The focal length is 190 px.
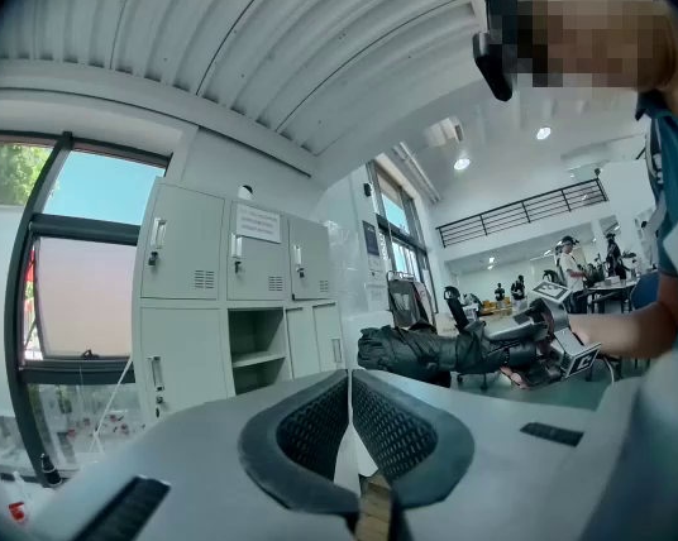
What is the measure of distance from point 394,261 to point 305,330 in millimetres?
3209

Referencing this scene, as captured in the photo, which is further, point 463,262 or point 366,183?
point 463,262

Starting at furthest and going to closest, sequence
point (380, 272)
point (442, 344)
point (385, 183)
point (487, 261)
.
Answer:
point (487, 261)
point (385, 183)
point (380, 272)
point (442, 344)

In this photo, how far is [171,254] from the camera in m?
0.578

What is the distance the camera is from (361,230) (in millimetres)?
2567

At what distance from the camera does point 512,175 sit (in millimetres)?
4321

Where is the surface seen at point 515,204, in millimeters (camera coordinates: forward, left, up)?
(4482, -5457, 2157)

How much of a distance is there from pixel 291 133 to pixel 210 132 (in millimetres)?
759

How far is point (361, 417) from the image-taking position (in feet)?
0.293

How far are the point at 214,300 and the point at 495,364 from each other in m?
0.845

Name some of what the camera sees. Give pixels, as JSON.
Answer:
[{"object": "ribbed white ceiling", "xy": [195, 33]}]

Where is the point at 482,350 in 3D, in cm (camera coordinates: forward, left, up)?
(23.1, -21.6, -12.0)

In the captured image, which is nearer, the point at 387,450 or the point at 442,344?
the point at 387,450

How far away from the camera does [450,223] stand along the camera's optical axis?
19.382 feet

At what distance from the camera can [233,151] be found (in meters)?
1.385

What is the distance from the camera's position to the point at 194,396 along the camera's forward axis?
50.2 cm

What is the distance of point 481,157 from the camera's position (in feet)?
16.018

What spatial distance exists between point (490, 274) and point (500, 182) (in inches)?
123.72
